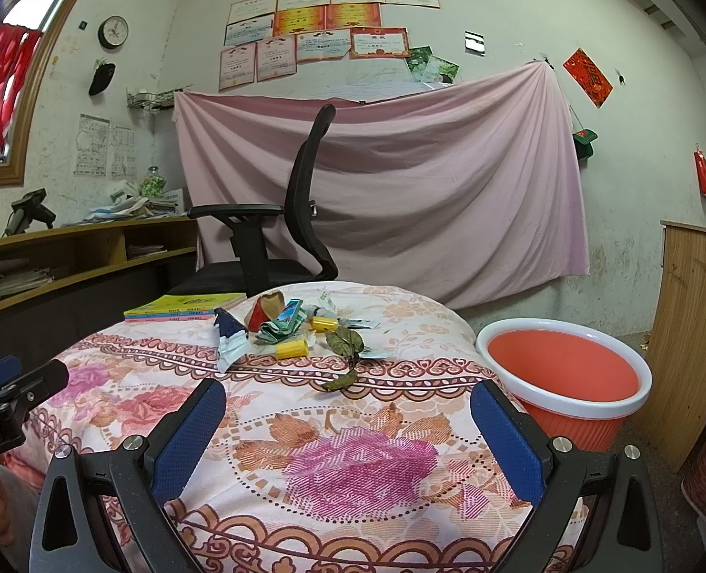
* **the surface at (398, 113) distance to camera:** 1076 millimetres
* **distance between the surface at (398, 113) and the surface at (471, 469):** 1270 millimetres
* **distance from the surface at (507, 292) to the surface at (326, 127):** 1029 millimetres
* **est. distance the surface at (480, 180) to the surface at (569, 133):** 609 millimetres
